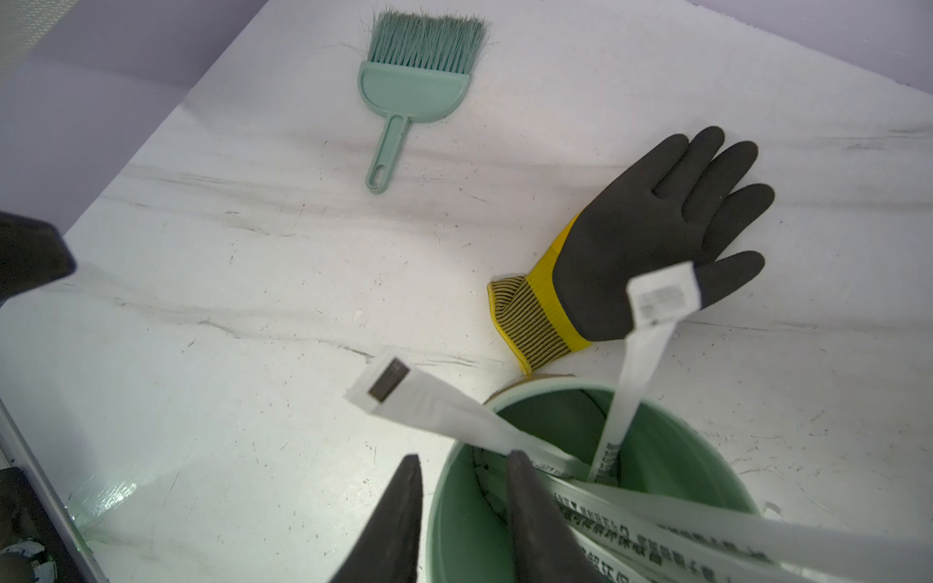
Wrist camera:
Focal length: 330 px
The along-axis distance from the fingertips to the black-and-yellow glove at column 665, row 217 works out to 18.5 cm.
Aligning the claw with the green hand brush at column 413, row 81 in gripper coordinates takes 5.2 cm left and 11.2 cm up.
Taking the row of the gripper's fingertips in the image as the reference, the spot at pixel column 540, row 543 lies below it.
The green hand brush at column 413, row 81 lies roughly 34.5 cm from the fingertips.
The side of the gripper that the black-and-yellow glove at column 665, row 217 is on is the right.
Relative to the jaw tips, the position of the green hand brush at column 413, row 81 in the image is higher.
